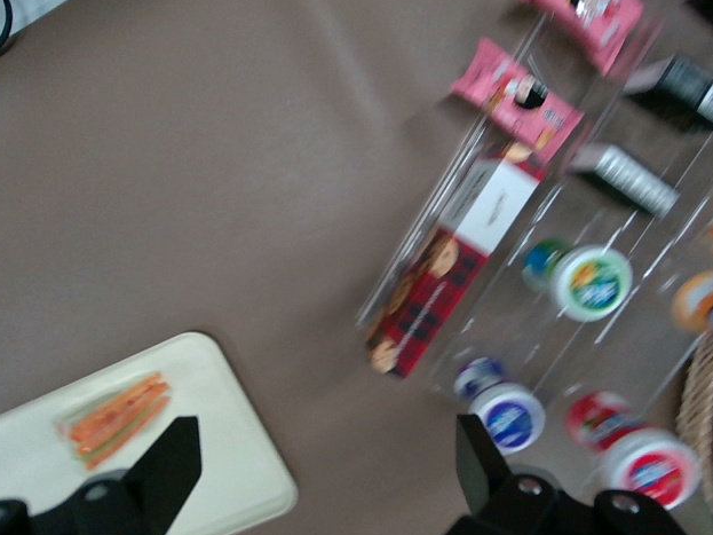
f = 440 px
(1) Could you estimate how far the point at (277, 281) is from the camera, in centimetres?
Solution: About 51.7 cm
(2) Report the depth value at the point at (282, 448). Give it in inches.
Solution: About 21.9 in
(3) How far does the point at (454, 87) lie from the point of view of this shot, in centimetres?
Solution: About 42.2 cm
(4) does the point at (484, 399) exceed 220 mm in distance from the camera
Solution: Yep
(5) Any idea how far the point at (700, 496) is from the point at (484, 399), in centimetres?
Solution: About 41.1 cm
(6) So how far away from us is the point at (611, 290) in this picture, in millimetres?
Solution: About 337 mm
